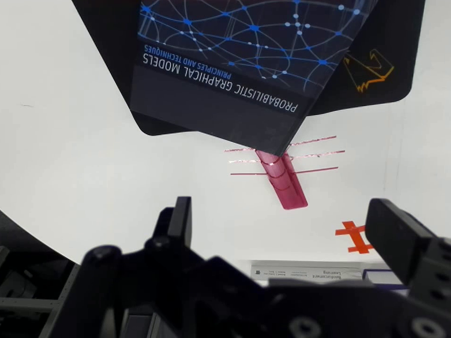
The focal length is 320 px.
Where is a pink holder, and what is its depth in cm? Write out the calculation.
Position in the image: (287, 188)
Opposite edges: (270, 183), (295, 172)
Size in the image = √((295 - 270)² + (183 - 172)²) = 27 px
Physical size ≈ 4.5 cm
Depth = focal length × physical size / size in the image = 320 × 4.5 / 27 = 53.3 cm
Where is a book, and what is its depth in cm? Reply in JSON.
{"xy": [219, 84], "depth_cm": 36.4}
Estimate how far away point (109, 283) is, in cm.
9.4
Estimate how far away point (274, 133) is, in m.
0.402
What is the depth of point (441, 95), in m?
0.394
